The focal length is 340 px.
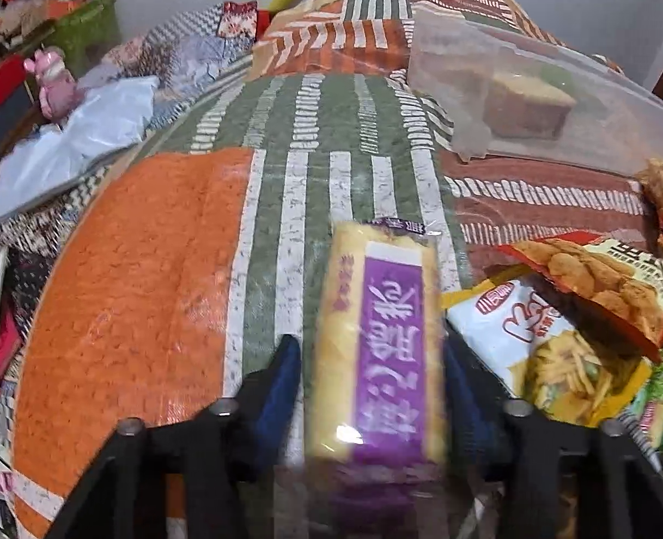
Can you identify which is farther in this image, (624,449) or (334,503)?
(334,503)

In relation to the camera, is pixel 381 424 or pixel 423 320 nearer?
pixel 381 424

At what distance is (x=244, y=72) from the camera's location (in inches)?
14.90

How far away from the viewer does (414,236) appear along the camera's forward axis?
135 millimetres

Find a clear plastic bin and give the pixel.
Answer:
[540, 92]

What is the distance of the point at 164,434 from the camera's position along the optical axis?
7.2 centimetres

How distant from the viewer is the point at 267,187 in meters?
0.166

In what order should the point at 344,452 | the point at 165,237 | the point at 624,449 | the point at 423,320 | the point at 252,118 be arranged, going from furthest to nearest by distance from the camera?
the point at 252,118 → the point at 165,237 → the point at 423,320 → the point at 344,452 → the point at 624,449

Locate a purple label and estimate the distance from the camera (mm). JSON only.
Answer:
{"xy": [381, 348], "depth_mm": 100}

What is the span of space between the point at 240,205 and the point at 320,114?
0.290 feet

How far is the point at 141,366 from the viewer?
110 millimetres

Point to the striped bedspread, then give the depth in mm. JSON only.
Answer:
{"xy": [154, 288], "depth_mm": 130}

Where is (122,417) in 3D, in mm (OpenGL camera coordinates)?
(-79, -54, -98)

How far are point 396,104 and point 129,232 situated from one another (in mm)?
186

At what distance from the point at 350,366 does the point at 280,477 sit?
0.153 ft

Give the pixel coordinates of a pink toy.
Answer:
[53,80]

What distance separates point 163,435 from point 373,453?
0.182 feet

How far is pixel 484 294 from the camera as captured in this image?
127 mm

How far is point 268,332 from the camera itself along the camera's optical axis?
12.4 centimetres

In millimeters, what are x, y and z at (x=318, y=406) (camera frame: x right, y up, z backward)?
(-4, -39, -89)

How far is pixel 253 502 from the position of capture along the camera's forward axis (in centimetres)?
9.0
